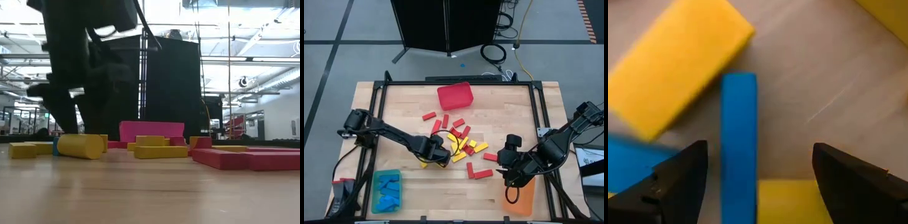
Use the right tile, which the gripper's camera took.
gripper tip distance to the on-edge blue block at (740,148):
1.5 cm
